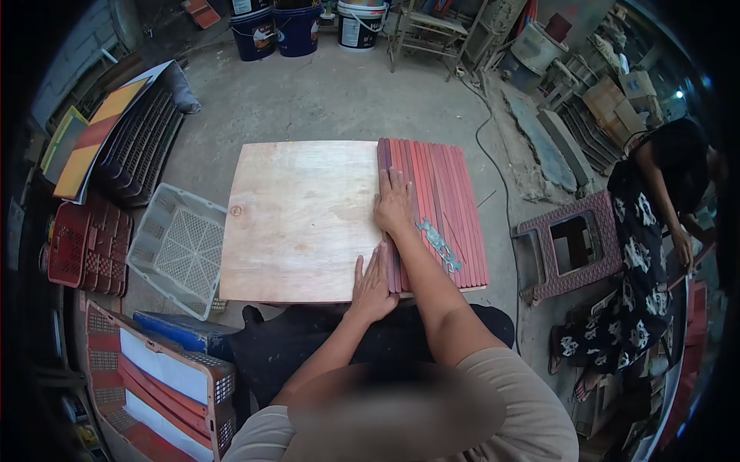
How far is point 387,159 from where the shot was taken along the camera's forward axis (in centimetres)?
54.0

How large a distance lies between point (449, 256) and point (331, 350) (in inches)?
11.91

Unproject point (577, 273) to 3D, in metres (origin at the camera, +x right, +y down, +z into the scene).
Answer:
(0.732, 0.133, 0.607)

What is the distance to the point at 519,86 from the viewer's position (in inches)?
48.90

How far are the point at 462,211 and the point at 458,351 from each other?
35.3 centimetres

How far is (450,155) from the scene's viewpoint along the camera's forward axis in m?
0.58

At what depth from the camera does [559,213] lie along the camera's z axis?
69.7 centimetres

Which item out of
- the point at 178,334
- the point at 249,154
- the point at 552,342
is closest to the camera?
the point at 178,334

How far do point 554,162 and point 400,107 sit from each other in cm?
100.1

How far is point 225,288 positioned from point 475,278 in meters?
0.54

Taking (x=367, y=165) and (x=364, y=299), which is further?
(x=367, y=165)

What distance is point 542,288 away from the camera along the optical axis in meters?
0.77

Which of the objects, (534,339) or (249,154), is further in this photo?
(534,339)

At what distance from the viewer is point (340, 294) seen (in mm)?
461

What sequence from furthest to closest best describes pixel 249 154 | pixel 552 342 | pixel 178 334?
pixel 552 342, pixel 249 154, pixel 178 334

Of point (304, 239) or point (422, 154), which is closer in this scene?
point (304, 239)

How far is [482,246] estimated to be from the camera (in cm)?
50.7

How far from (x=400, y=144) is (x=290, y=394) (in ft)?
1.90

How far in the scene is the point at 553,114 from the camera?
1151mm

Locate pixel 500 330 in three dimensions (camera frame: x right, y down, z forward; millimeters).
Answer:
(229, 169, 359)

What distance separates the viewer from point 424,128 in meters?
1.06

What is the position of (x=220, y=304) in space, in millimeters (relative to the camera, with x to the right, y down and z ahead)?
(-519, 232, 662)

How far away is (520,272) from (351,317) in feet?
2.82
